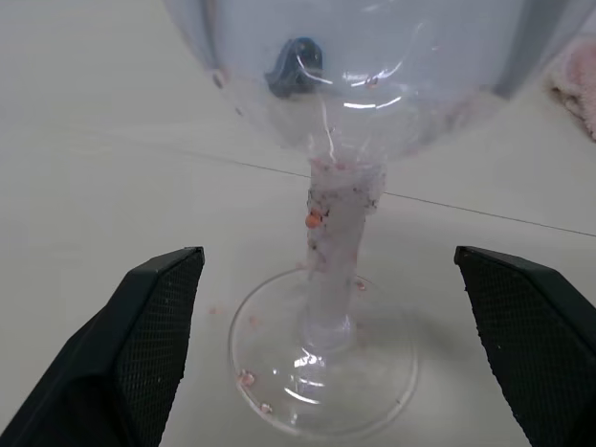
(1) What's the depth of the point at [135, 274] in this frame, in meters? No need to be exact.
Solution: 0.07 meters
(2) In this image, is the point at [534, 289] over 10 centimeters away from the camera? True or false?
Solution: false
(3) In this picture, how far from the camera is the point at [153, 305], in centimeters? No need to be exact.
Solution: 7 centimeters
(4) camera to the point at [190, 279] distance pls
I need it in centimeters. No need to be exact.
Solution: 9 centimeters
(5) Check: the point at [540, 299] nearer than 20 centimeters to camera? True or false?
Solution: true
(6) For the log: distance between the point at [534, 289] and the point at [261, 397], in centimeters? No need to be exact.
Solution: 10 centimeters
